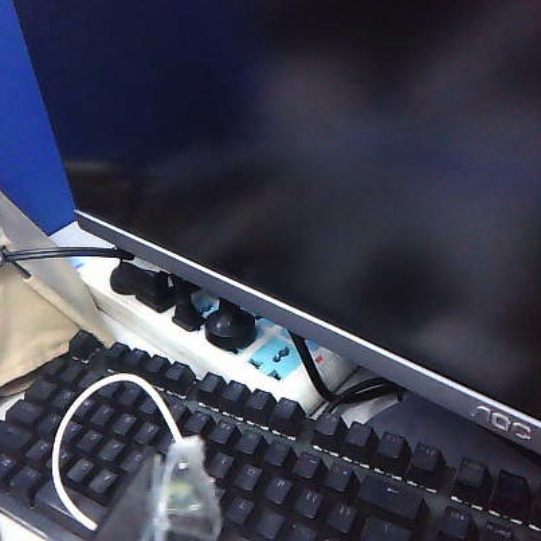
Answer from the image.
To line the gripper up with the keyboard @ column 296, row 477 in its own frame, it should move 4.9 cm right and 22.5 cm down.
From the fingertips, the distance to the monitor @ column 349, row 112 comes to 16.2 cm.
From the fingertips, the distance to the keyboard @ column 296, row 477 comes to 27.9 cm.
